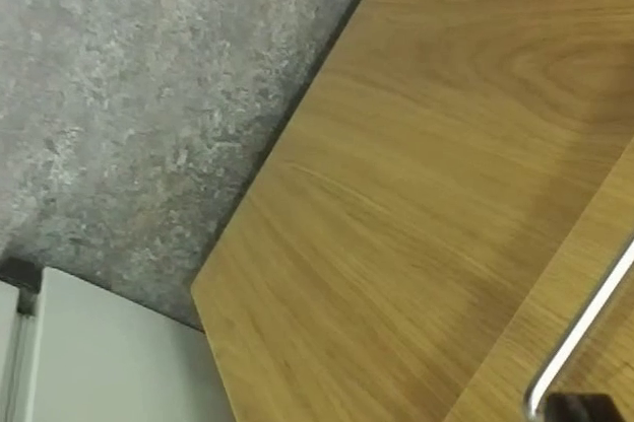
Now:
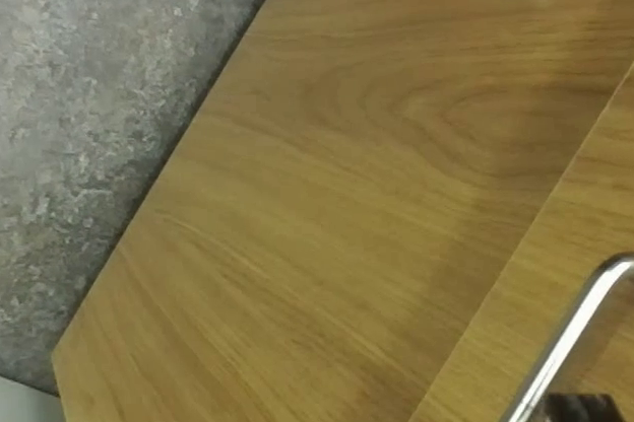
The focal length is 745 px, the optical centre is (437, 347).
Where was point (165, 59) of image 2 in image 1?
[289, 22]
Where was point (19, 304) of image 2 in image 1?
[161, 244]
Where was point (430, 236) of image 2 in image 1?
[531, 174]
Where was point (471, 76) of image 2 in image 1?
[572, 36]
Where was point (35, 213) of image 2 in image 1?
[176, 163]
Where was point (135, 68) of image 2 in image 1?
[263, 31]
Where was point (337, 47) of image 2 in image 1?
[451, 10]
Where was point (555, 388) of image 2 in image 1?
[630, 285]
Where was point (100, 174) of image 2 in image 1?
[231, 129]
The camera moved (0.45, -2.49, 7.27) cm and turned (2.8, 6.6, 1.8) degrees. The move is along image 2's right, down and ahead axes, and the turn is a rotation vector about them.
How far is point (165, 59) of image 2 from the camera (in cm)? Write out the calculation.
Same point in image 1: (289, 22)
Lens distortion: small
Corrected for the turn = (289, 22) rotated by (-2.8, -6.6, -1.8) degrees = (191, 61)
Parallax in x = 191 - 165 = 26 px
Pixels from centre = 191 - 437 = -246 px
Depth = (focal length * move right - pixels from centre * move ahead) / parallax = (745 * 0.45 - (-246) * 7.27) / 26 = (335.25 - (-1788.42)) / 26 = 2123.67 / 26 = 81.7 cm
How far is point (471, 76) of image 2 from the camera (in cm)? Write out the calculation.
Same point in image 1: (572, 36)
Lens distortion: small
Corrected for the turn = (572, 36) rotated by (-2.8, -6.6, -1.8) degrees = (474, 79)
Parallax in x = 474 - 471 = 3 px, too small to triangulate
Depth: about 37.9 cm
